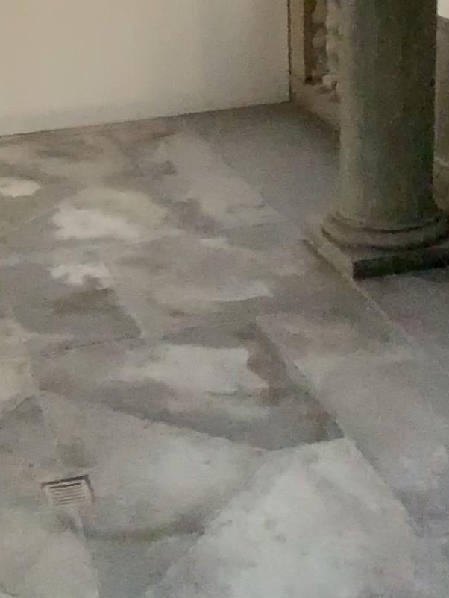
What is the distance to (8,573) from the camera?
11.5ft

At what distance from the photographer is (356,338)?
15.8 ft

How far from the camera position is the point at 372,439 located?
412 cm

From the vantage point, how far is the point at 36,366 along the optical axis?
470 cm

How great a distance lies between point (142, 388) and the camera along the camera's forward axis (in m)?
4.52

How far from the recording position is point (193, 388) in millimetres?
4505

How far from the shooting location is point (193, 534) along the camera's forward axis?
368 cm
